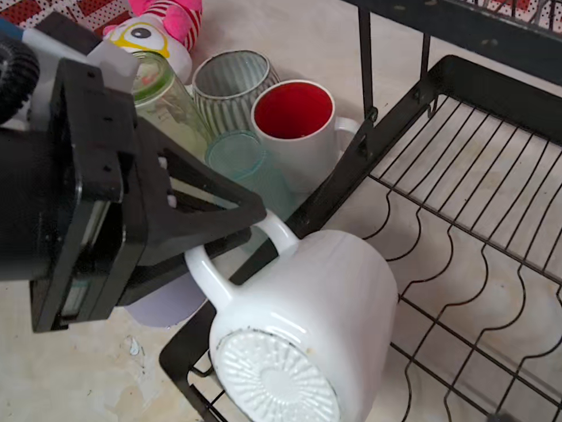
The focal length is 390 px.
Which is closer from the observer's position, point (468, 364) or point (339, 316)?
point (339, 316)

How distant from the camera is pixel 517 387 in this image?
26.7cm

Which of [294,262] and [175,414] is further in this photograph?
[175,414]

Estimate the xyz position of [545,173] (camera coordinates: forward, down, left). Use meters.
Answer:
(0.366, -0.038, -0.278)

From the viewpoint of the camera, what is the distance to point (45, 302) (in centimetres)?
18.4

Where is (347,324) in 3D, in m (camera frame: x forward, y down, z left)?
(0.178, 0.050, -0.032)

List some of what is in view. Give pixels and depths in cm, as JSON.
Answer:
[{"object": "teal tumbler", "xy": [237, 155], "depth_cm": 35.9}, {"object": "white mug", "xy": [306, 334], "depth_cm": 17.0}]

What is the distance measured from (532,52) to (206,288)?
17.8 centimetres

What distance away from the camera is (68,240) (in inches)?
6.27

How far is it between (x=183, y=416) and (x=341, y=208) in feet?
0.733

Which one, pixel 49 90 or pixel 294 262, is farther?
pixel 294 262

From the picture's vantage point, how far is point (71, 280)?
177mm

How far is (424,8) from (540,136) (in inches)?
11.83

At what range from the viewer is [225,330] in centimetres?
18.9

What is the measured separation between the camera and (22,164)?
161 millimetres

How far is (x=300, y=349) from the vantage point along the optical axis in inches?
6.65

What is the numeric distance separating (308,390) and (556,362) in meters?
0.227

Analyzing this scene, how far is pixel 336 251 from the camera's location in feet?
0.695
